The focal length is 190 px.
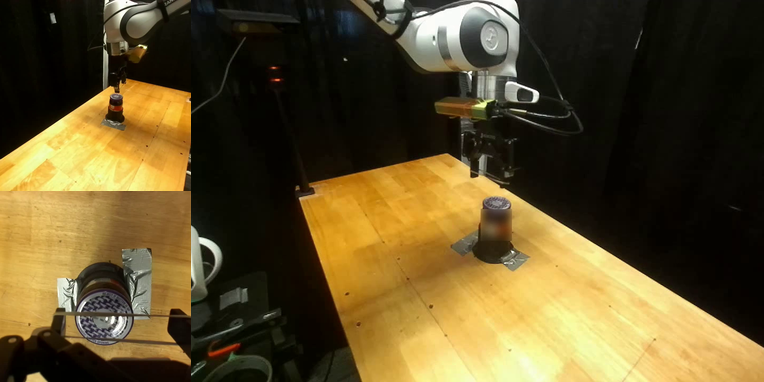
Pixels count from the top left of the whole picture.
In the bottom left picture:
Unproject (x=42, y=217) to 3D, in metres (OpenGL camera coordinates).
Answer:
(-0.092, 0.119, -0.331)

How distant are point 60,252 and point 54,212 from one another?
6.8 centimetres

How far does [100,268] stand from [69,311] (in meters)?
0.099

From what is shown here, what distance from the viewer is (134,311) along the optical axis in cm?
35.7

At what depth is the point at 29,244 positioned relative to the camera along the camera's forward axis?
0.341 meters

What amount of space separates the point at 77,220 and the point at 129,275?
0.426ft

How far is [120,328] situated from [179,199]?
0.232 metres

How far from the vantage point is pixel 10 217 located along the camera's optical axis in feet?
1.092

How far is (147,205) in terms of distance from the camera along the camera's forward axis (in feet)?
1.056

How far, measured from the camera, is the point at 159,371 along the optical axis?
0.090 m

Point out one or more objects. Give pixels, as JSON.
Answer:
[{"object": "rubber band", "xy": [149, 315]}]

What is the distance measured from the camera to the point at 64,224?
332 millimetres

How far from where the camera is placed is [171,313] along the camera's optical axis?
164 mm

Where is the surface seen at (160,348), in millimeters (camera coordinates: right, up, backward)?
(120, -114, -370)

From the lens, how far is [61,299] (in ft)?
1.176

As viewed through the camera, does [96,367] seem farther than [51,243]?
No

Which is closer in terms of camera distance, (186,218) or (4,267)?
(186,218)

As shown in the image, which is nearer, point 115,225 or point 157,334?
point 115,225
